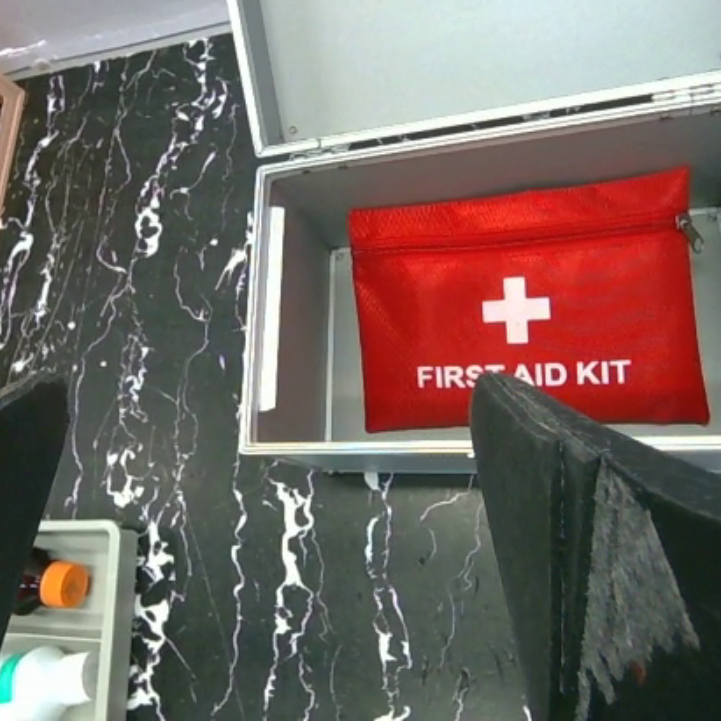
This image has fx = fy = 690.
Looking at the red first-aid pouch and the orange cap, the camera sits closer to the red first-aid pouch.
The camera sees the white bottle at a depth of 16.7 inches.
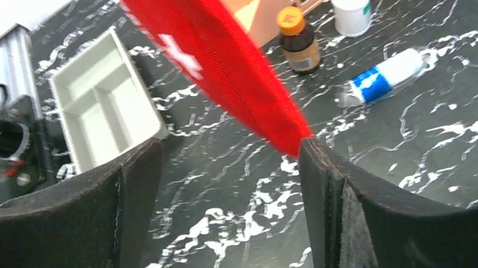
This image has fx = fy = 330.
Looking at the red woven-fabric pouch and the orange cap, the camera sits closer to the red woven-fabric pouch.
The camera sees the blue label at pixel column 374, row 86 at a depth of 14.7 inches.
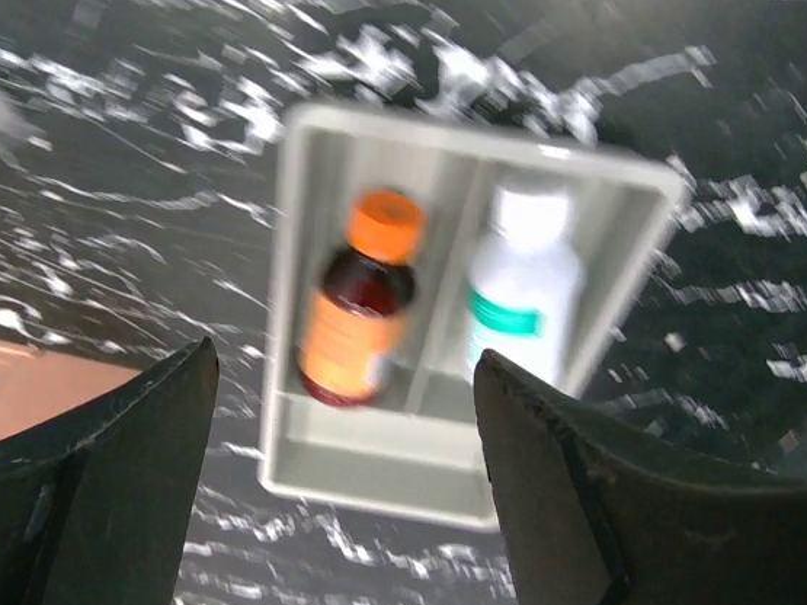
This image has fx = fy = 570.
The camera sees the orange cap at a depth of 8.7 inches.
